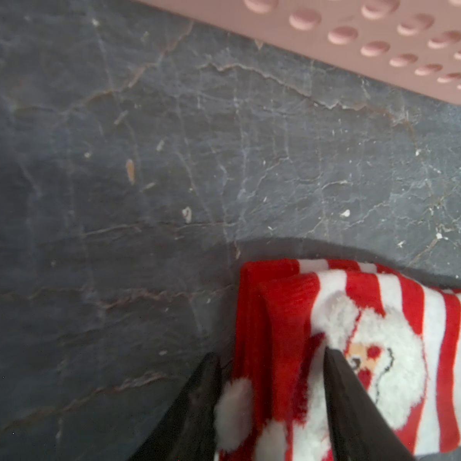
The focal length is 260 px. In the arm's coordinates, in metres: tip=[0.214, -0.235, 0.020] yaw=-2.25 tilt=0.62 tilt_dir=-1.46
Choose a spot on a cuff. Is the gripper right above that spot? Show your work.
Cuff: pixel (290, 304)
Going straight down, the gripper lands at: (269, 369)
Offset right in the image ≈ 0.003 m
Offset up in the image ≈ 0.025 m
Image right, in the arm's axes = (cos(yaw), sin(yaw)) = (cos(-2.25), sin(-2.25)) = (-0.628, -0.778)
Image up, in the arm's axes = (-sin(yaw), cos(yaw)) = (0.778, -0.628)
Move = offset right × image right + offset up × image up = 0.003 × (-0.628, -0.778) + 0.025 × (0.778, -0.628) = (0.018, -0.018) m
New position = tip + move = (0.214, -0.235) + (0.018, -0.018) = (0.232, -0.253) m
Distance to move = √(0.018² + (-0.018)²) = 0.025 m
Lined up (within 0.02 m)? 0.025 ≥ 0.02, so no
